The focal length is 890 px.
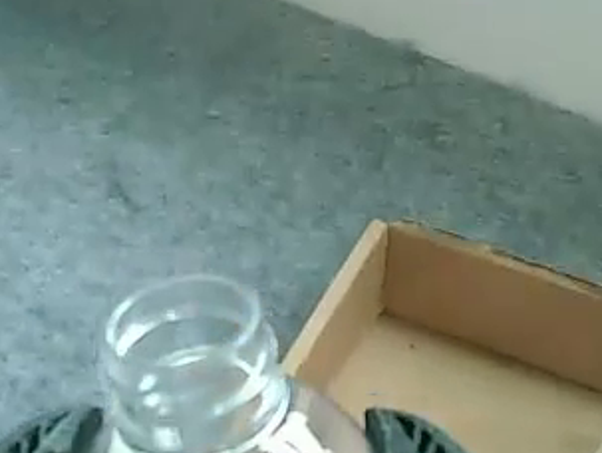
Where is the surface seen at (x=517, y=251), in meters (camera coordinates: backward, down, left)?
(-0.363, 0.010, -0.087)

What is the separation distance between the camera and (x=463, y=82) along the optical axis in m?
0.460

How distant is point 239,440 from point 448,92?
0.363 metres

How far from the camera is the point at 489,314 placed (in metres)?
0.309

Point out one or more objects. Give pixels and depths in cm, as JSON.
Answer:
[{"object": "bottle", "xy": [193, 434], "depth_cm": 10.7}]

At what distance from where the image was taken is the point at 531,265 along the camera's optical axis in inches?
11.68

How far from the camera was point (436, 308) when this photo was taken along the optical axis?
31.7 centimetres

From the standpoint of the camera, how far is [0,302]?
31.4cm

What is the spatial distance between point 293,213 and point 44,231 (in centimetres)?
10.0

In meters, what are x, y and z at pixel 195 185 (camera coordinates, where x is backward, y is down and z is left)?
(-0.376, -0.017, 0.044)

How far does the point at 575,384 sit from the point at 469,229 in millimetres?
84

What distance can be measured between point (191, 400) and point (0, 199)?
0.898 ft

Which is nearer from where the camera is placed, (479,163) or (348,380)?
(348,380)

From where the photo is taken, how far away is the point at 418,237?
0.997 ft

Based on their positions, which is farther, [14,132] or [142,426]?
[14,132]

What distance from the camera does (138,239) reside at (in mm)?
346

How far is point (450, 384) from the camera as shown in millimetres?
303

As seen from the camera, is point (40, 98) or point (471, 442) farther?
point (40, 98)
